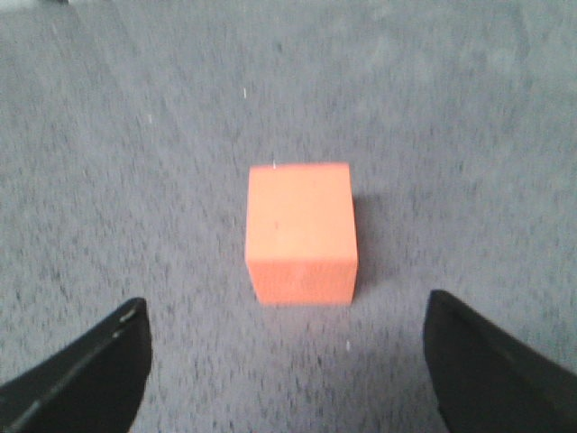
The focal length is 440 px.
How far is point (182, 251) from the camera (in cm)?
31.0
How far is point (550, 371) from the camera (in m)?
0.076
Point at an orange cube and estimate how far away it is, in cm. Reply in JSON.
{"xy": [301, 256], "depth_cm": 23.4}
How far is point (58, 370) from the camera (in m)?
0.079
